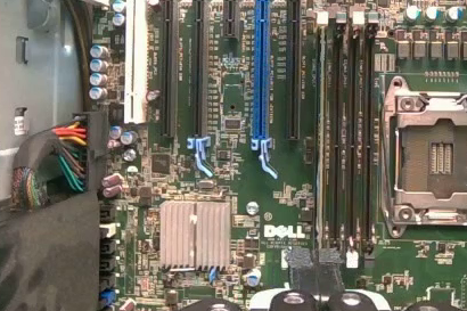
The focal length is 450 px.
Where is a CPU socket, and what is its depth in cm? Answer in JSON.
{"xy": [435, 144], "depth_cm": 28.8}
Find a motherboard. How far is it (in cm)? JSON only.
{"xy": [369, 104], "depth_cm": 29.0}
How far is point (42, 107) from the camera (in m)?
0.260
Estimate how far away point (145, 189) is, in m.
0.296
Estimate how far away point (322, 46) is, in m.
0.282
